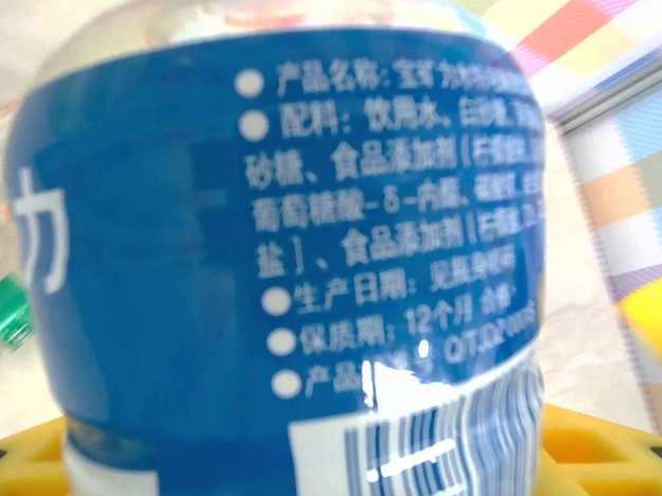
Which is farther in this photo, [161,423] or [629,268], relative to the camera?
[629,268]

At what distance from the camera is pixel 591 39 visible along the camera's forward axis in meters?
0.61

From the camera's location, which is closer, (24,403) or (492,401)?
(492,401)

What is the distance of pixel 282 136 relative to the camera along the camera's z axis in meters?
0.06

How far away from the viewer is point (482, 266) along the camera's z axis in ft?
0.20

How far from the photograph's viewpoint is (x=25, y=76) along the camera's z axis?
29.6 centimetres

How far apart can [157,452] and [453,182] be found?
0.06 m

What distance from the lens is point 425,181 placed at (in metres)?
0.06

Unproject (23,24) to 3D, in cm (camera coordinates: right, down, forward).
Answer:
(-23.1, -16.8, 30.7)

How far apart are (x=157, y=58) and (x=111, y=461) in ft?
0.19

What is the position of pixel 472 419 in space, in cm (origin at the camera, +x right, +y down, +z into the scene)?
(2.1, 2.5, 6.1)

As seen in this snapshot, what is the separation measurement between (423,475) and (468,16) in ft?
1.99

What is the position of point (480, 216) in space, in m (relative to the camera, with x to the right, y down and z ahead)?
(0.022, -0.005, 0.063)

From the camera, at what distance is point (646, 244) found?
26.50 inches

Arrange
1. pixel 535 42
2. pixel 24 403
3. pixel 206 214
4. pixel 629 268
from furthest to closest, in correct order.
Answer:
pixel 629 268, pixel 535 42, pixel 24 403, pixel 206 214

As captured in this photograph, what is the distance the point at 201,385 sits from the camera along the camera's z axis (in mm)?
55

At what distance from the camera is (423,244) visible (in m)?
0.06

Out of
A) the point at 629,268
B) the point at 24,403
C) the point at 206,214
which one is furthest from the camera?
the point at 629,268

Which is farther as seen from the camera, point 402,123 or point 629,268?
point 629,268

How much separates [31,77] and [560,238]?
0.67 meters

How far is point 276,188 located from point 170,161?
15 mm

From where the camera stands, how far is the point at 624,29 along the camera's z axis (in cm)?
59.6

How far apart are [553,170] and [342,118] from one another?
751 mm
